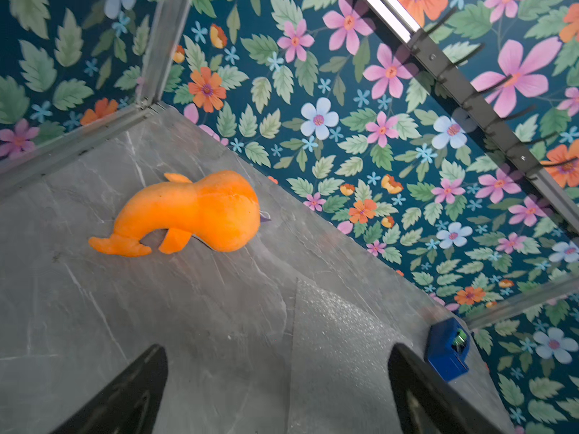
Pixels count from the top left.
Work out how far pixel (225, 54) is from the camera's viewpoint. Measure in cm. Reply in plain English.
The depth at pixel (225, 54) is 51.8 centimeters.
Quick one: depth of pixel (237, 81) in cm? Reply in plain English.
The distance from the camera to pixel (237, 81) is 54.5 centimeters.
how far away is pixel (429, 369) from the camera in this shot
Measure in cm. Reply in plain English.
The distance between the camera and pixel (429, 369) comes out to 7.9 centimeters.
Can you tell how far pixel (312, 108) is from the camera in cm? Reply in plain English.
The image puts pixel (312, 108) at a depth of 56.2 centimeters.
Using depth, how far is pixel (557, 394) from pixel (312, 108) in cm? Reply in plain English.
Measured in 3D, the distance from pixel (557, 394) to pixel (312, 108) is 92.4 centimeters.
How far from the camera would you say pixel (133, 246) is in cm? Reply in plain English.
Seen from the camera, pixel (133, 246) lies at a depth of 29.7 centimeters.
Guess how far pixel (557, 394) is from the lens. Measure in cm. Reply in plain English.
The estimated depth of pixel (557, 394) from the camera is 64.1 centimeters.
